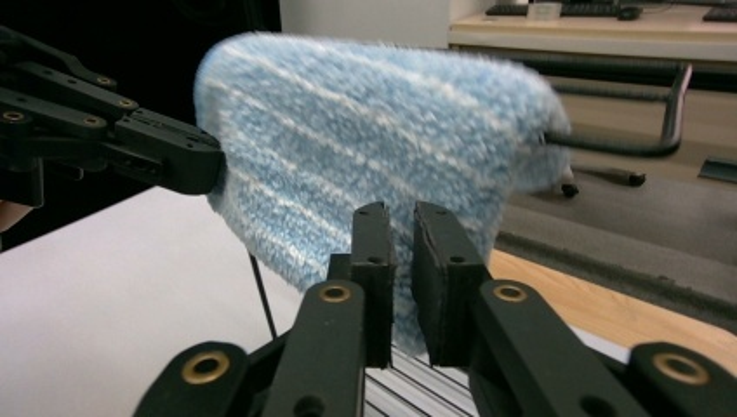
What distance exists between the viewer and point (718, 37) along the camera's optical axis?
3.109ft

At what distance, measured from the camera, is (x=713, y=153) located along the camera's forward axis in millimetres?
1079

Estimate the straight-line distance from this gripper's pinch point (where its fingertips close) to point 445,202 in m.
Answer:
0.022

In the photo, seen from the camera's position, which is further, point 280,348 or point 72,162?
point 72,162

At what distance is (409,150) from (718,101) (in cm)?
132.8

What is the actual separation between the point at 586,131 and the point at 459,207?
135.8 centimetres

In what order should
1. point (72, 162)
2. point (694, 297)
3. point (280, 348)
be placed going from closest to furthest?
point (280, 348) → point (72, 162) → point (694, 297)

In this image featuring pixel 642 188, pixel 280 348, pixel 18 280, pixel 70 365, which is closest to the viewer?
pixel 280 348

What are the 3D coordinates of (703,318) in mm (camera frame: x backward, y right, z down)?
(-1117, 998, 330)

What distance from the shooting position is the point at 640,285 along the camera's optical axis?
4.062 feet

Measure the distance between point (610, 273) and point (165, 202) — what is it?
1.373 meters

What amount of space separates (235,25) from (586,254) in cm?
160.5

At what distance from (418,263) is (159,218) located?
0.590m

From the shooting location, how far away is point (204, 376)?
0.169ft

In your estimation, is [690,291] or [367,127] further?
[690,291]

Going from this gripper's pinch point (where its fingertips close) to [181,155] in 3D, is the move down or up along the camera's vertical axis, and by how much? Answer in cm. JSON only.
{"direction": "up", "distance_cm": 2.9}

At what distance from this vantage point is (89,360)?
365 mm

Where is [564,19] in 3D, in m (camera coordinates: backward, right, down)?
(-1.258, 0.658, -0.632)

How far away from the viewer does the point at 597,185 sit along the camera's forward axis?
1780 mm

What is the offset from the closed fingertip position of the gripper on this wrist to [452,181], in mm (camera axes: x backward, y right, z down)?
(-13, 19, -15)

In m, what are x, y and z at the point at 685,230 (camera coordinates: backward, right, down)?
(-1.467, 1.245, 0.087)

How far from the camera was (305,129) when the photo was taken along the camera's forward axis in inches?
5.94

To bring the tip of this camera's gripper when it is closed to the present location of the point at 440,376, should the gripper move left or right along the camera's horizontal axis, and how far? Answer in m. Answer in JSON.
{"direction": "right", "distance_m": 0.056}

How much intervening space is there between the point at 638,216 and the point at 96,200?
2.157 metres

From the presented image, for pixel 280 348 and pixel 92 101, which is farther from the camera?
pixel 92 101

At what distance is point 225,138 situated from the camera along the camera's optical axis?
16.9cm

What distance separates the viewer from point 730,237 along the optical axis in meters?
1.412
